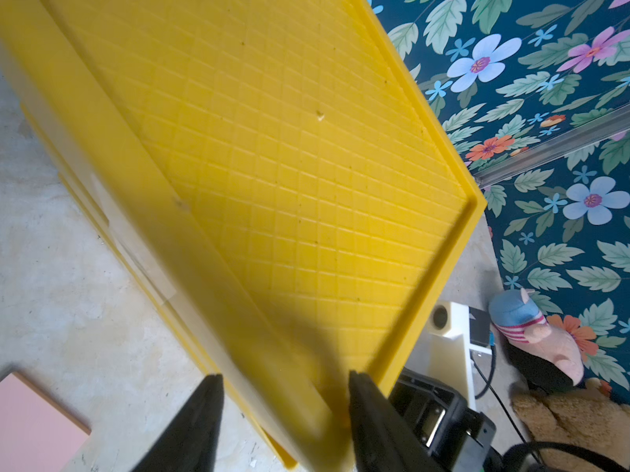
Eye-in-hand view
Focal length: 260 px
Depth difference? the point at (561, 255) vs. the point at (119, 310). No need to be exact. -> 386 millimeters.
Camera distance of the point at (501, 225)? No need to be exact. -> 711 millimeters.
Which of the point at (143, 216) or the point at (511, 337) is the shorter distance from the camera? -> The point at (143, 216).
